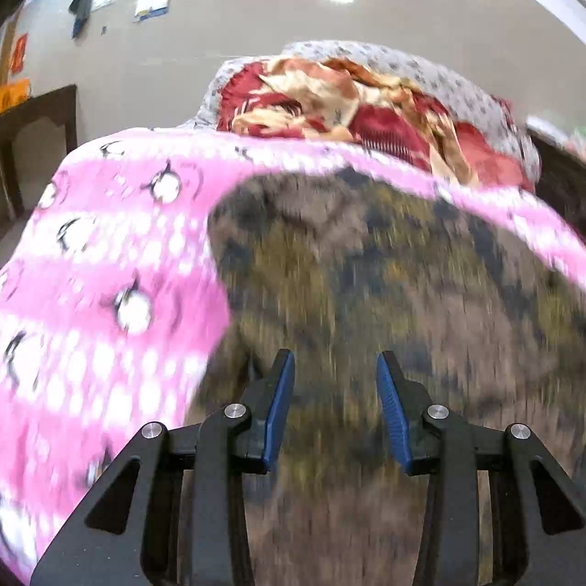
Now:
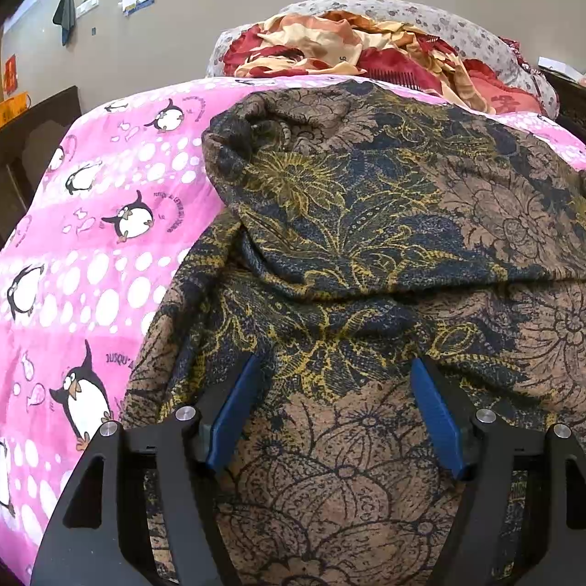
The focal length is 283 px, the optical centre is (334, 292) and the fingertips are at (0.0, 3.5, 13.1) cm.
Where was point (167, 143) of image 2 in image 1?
[164, 218]
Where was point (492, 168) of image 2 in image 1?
[467, 279]
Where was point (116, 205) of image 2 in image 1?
[114, 283]
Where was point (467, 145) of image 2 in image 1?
[448, 251]
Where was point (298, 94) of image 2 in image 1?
[296, 185]
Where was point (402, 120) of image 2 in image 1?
[391, 223]
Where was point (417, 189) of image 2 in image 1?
[399, 313]
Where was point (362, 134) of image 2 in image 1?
[353, 240]
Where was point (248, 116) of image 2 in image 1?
[247, 210]
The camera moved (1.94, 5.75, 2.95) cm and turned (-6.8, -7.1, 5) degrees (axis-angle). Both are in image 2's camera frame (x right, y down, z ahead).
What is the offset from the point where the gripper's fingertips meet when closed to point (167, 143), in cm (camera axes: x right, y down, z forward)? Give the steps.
In image 1: (164, 218)
Lens distortion: too large to triangulate
Estimated depth ~ 21.0 cm
Right of the camera ~ -16.0 cm
Down from the camera ~ -14.3 cm
From the fingertips = (right, down, depth) - fingertips = (-16.0, -14.3, 21.0) - (0.0, 3.5, 13.1) = (-16.0, -17.8, 7.9) cm
Would closing now pinch that exact spot? no
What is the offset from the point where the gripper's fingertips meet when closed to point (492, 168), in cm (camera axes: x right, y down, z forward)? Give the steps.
In image 1: (467, 279)
Lens distortion: too large to triangulate
Estimated depth ~ 21.0 cm
Right of the camera ~ 14.3 cm
Down from the camera ~ -11.2 cm
From the fingertips = (right, down, depth) - fingertips = (14.3, -11.2, 21.0) - (0.0, 3.5, 13.1) = (14.3, -14.7, 7.9) cm
Would closing now pinch that exact spot? no
